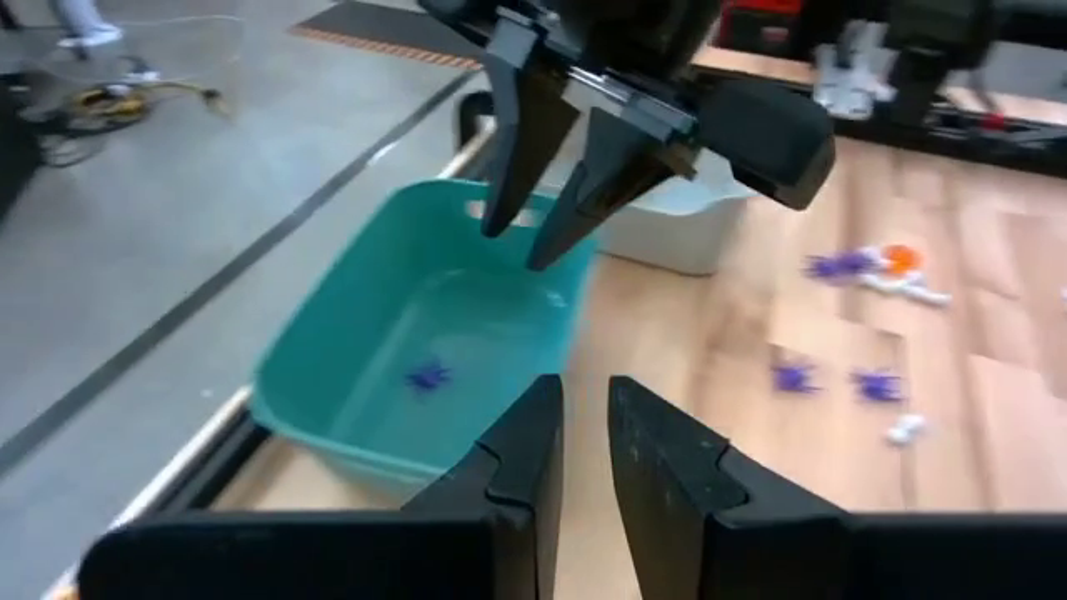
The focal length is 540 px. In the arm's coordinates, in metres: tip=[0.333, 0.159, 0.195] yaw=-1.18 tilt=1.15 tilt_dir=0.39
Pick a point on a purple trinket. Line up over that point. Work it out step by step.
Purple trinket: at (429, 377)
Going straight down, the gripper lands: below the image
Offset right in the image ≈ -0.083 m
Offset up in the image ≈ 0.154 m
Image right, in the arm's axes = (cos(yaw), sin(yaw)) = (cos(-1.18), sin(-1.18)) = (0.381, -0.925)
Image up, in the arm's axes = (-sin(yaw), cos(yaw)) = (0.925, 0.381)
Move = offset right × image right + offset up × image up = -0.083 × (0.381, -0.925) + 0.154 × (0.925, 0.381) = (0.111, 0.135) m
New position = tip + move = (0.333, 0.159) + (0.111, 0.135) = (0.444, 0.294) m
Length of the move = √(0.111² + 0.135²) = 0.175 m
Lined up already (within 0.02 m)? 0.175 ≥ 0.02, so no
